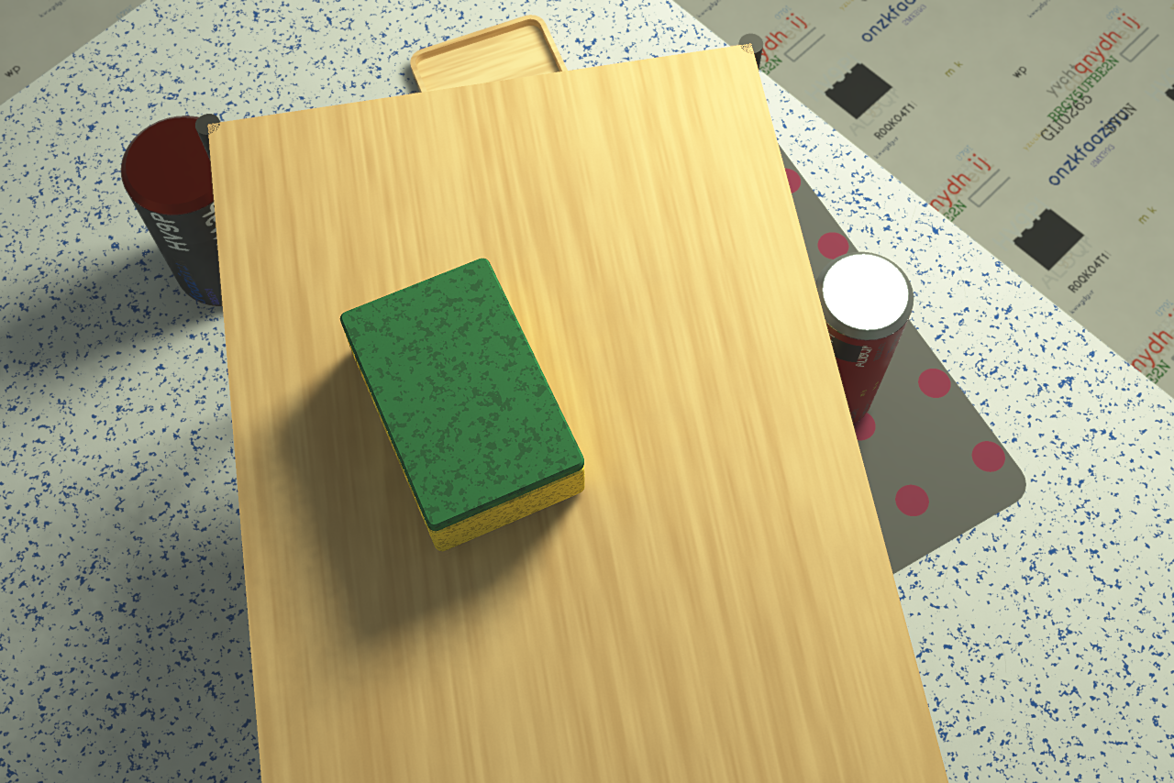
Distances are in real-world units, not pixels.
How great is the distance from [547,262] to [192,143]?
309 millimetres

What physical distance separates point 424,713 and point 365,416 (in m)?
0.124

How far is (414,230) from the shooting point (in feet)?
2.059

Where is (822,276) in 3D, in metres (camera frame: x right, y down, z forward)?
(0.126, -0.062, 0.783)

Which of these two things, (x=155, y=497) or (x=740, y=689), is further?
(x=155, y=497)

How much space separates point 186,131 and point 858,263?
388 mm

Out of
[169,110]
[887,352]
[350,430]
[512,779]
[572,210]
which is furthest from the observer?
[169,110]

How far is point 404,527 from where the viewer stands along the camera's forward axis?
0.574m

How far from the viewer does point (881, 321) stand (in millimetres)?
769

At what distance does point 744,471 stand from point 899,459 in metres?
0.325

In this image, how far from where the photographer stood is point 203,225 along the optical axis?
0.834m

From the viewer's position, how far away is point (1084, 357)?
908 millimetres

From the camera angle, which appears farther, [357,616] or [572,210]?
[572,210]

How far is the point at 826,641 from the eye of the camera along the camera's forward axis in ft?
1.819

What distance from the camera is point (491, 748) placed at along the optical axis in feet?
1.769

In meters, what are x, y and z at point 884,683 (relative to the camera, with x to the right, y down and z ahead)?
(0.112, 0.110, 0.548)

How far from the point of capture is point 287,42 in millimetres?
1009
